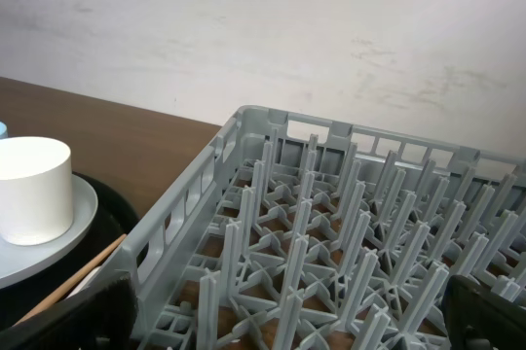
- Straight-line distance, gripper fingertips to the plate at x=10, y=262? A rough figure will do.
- 0.31 meters
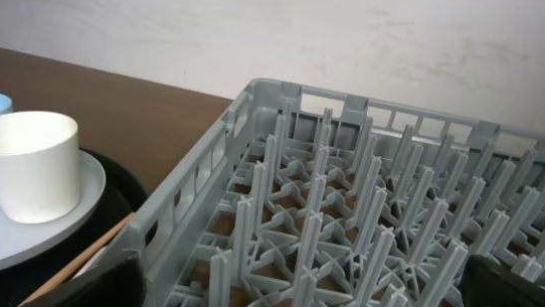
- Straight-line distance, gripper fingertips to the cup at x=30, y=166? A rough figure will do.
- 0.26 meters
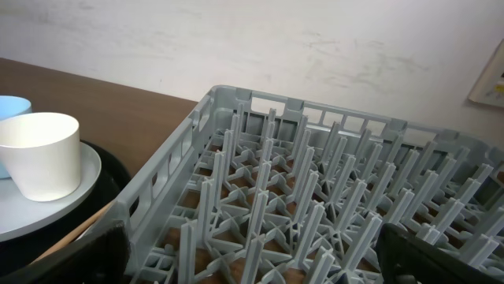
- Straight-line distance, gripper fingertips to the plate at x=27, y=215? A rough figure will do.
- 0.31 meters
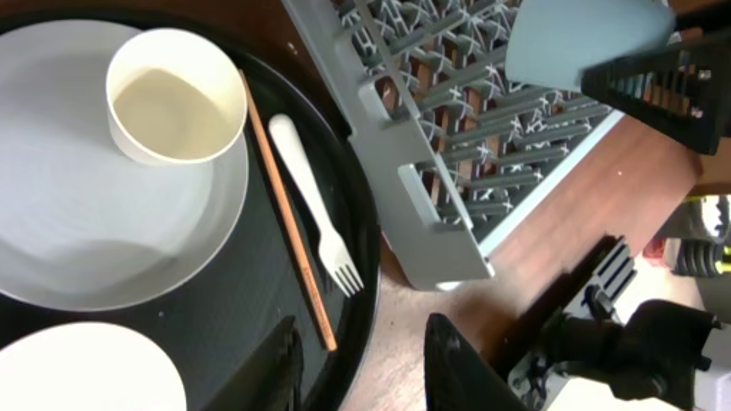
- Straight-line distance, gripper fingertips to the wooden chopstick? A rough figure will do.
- 0.30 meters
